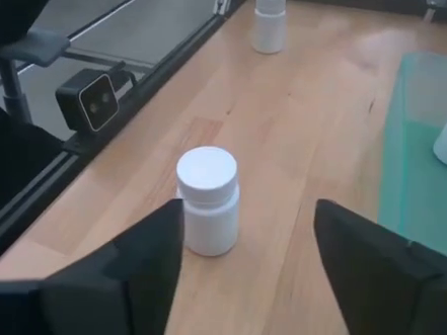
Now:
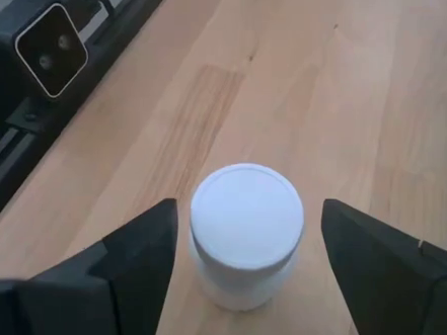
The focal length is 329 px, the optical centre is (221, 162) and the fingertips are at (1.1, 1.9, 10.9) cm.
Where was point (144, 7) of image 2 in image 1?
[157, 81]
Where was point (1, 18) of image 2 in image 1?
[71, 81]
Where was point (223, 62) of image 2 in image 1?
[209, 115]
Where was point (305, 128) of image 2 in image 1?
[262, 154]
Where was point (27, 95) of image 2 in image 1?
[77, 130]
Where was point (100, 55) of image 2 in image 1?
[126, 109]
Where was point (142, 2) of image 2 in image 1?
[156, 78]
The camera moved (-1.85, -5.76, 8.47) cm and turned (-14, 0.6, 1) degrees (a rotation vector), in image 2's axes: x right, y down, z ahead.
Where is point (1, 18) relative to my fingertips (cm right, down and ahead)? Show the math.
Match in image 1: (71, 81)
Lens distortion: small
With the camera's turn undone = (71, 81) rotated by (14, -0.6, -1) degrees = (50, -9)
Disparity in x = 50 − 1 = 49 px
Pixels from centre = 50 − 221 = -171 px
Depth = (focal length × move right − pixels from centre × move ahead) ÷ disparity = (329 × (-1.85) − (-171) × 8.47) ÷ 49 = (-608.65 − (-1448.37)) ÷ 49 = 839.72 ÷ 49 = 17.1 cm
Right of the camera ≈ -11.6 cm
Down from the camera ≈ -7.7 cm
From the fingertips = (right, down, depth) − fingertips = (-11.6, -7.7, 17.1) − (1.1, 1.9, 10.9) = (-12.7, -9.6, 6.2) cm
Is that point where the fingertips would close? no
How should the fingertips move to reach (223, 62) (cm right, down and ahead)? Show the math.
Match in image 1: (209, 115)
Lens distortion: small
With the camera's turn undone = (209, 115) rotated by (14, -0.6, -1) degrees = (203, 28)
Disparity in y = 28 − 62 = -34 px
Pixels from centre = 28 − 162 = -134 px
Depth = (focal length × move down − pixels from centre × move ahead) ÷ disparity = (329 × (-5.76) − (-134) × 8.47) ÷ (-34) = (-1895.04 − (-1134.98)) ÷ (-34) = -760.06 ÷ (-34) = 22.4 cm
Right of the camera = (x − centre x) × depth ÷ focal length = (223 − 221) × 22.4 ÷ 329 = 0.1 cm
Down from the camera = (y − centre y) × depth ÷ focal length = (62 − 162) × 22.4 ÷ 329 = -6.8 cm
From the fingertips = (right, down, depth) − fingertips = (0.1, -6.8, 22.4) − (1.1, 1.9, 10.9) = (-1.0, -8.7, 11.5) cm
Is that point where the fingertips would close? no
